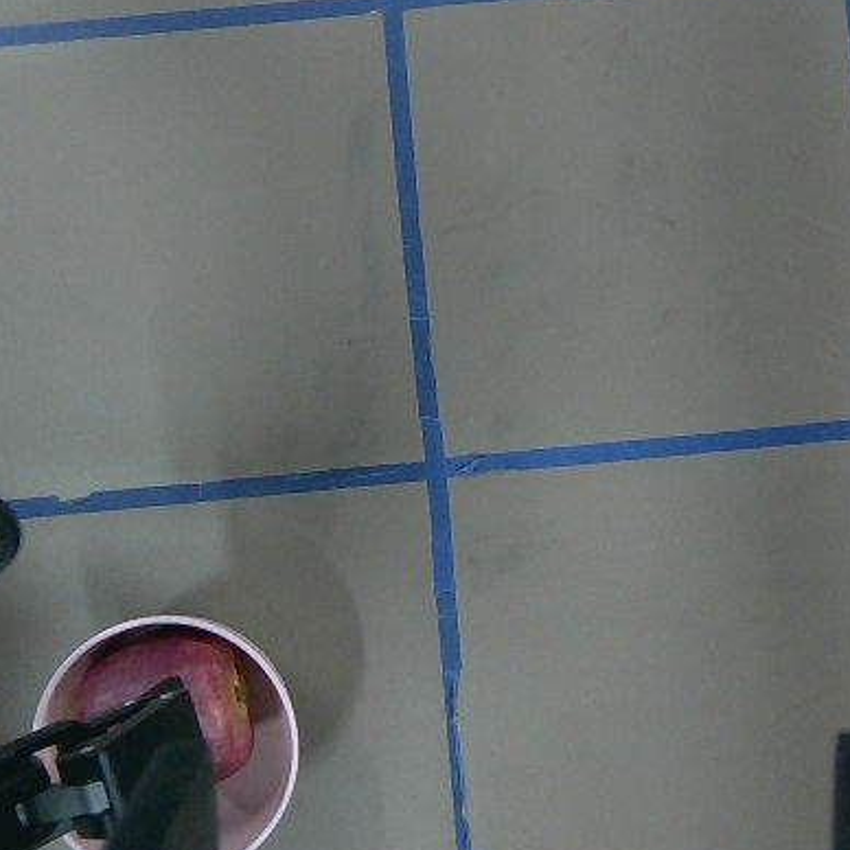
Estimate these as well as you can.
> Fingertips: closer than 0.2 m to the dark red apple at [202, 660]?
no
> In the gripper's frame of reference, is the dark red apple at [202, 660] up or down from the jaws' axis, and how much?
0.096 m down
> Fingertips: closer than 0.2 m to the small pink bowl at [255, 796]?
no
